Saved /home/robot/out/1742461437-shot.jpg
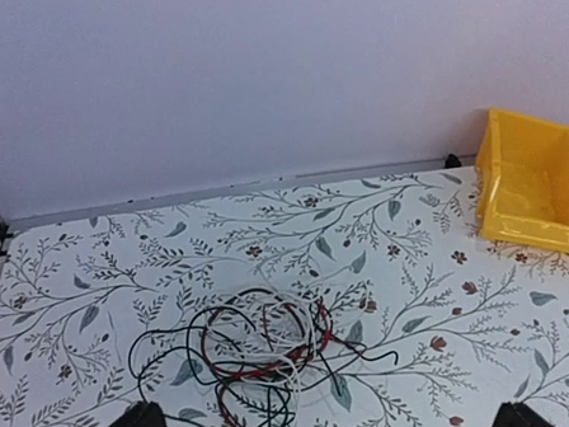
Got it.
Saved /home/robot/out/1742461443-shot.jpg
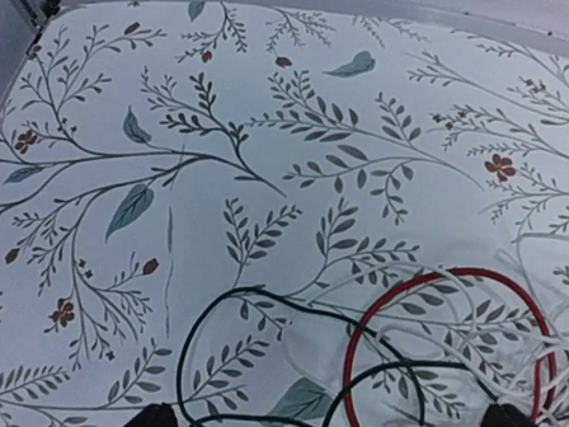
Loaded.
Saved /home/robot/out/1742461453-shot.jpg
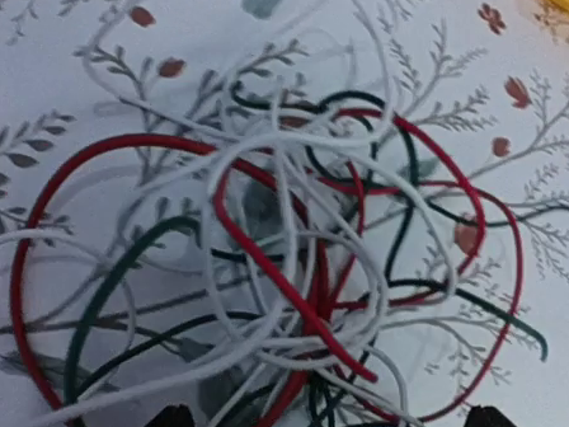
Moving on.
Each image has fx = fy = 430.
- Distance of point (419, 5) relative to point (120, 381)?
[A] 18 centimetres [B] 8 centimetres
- A
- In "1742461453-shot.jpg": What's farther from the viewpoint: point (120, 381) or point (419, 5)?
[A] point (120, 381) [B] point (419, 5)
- B
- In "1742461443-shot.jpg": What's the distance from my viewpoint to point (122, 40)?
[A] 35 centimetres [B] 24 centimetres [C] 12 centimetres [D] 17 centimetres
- B
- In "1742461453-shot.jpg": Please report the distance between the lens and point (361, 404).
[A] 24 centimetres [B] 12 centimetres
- B
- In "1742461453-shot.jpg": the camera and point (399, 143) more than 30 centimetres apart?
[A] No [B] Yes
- A
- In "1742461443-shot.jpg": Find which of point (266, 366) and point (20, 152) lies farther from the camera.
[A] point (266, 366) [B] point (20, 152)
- B
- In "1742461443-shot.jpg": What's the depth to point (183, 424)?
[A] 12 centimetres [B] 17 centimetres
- B
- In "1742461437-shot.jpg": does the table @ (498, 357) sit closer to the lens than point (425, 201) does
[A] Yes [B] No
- A
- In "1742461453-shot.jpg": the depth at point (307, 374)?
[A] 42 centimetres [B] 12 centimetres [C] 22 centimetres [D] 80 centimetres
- B
